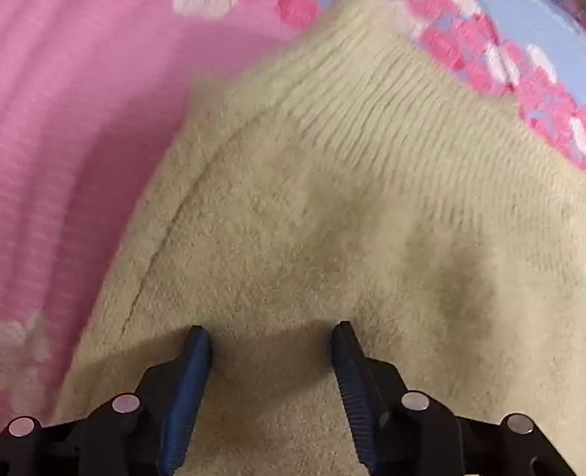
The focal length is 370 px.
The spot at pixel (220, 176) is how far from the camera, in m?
~0.123 m.
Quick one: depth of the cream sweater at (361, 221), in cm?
~13.2 cm.
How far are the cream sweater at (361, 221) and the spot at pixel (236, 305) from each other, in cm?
~5.3 cm.
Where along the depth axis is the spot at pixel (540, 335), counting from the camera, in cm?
~14.0 cm.
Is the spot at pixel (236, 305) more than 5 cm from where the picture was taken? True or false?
True.
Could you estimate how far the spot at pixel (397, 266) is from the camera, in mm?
~131 mm.
